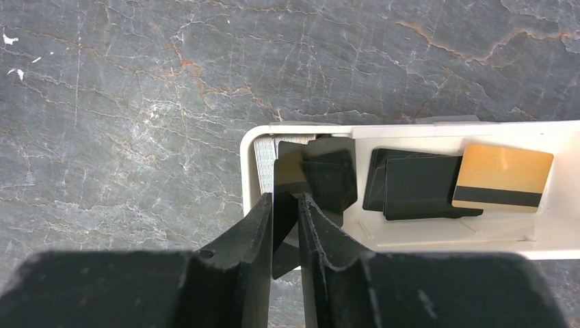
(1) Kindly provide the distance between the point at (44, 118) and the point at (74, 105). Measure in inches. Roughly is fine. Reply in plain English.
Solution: The point at (74, 105) lies at a distance from the point at (44, 118) of about 1 in.
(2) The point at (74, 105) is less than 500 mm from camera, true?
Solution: yes
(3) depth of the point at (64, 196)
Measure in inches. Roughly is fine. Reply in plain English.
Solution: The camera is separated from the point at (64, 196) by 10 in.
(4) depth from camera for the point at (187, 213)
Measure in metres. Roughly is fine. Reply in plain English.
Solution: The distance between the lens and the point at (187, 213) is 0.26 m.
